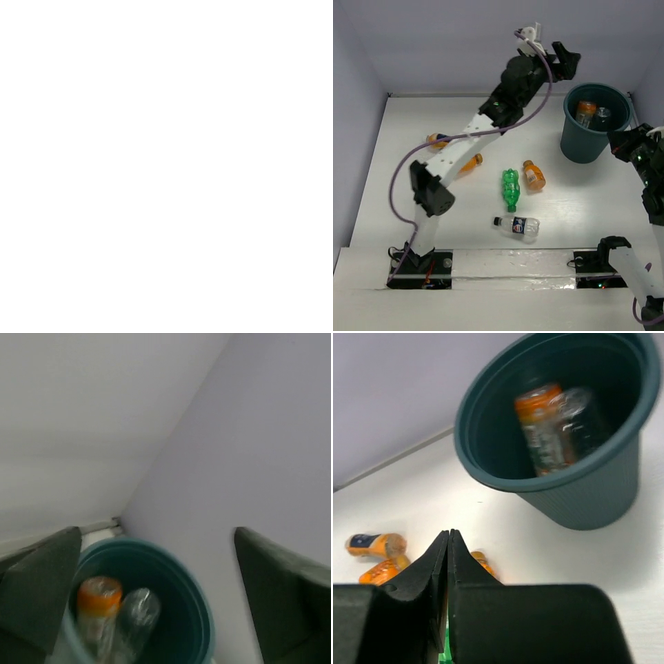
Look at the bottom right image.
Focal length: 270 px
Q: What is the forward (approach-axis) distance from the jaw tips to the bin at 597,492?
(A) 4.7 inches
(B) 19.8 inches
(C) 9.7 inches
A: A
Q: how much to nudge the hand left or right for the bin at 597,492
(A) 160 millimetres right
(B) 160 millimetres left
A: A
